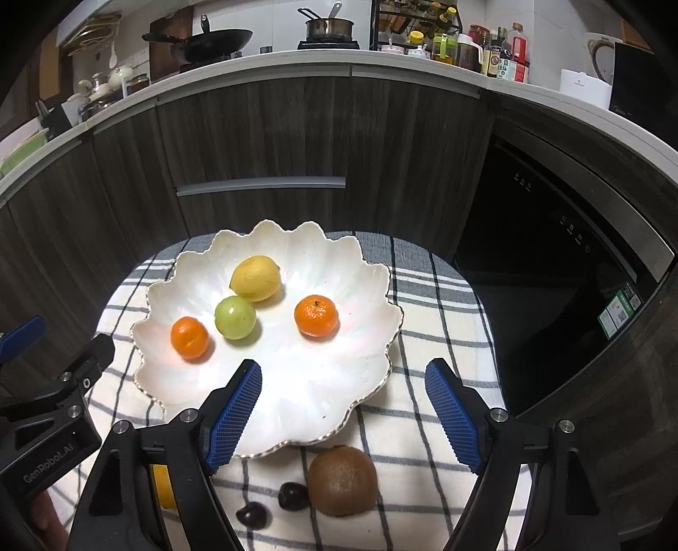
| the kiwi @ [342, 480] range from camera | 15.7 centimetres |
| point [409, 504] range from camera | 17.2 centimetres |
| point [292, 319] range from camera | 30.6 centimetres |
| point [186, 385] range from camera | 22.8 centimetres |
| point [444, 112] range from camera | 54.8 centimetres |
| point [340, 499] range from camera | 14.7 centimetres |
